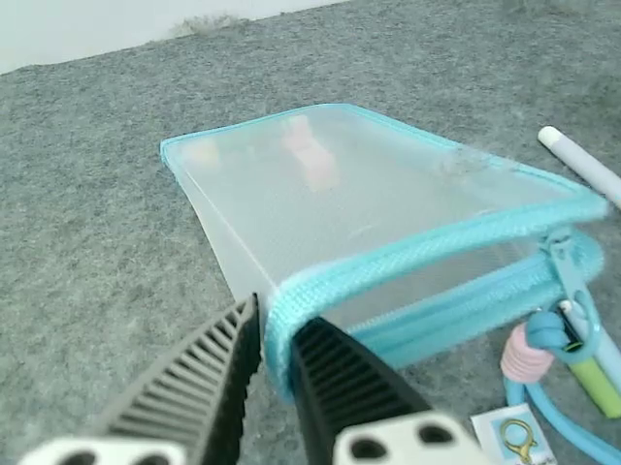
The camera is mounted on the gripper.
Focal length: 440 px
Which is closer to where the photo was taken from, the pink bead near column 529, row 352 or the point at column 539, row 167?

The pink bead near column 529, row 352

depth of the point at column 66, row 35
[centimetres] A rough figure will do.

37 centimetres

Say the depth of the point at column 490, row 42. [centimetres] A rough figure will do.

36 centimetres

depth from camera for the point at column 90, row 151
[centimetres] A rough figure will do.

31 centimetres

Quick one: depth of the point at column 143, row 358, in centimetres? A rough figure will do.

21 centimetres

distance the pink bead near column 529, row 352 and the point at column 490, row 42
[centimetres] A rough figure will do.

29 centimetres

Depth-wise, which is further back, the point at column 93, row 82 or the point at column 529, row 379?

The point at column 93, row 82

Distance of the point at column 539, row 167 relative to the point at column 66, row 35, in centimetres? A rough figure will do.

39 centimetres

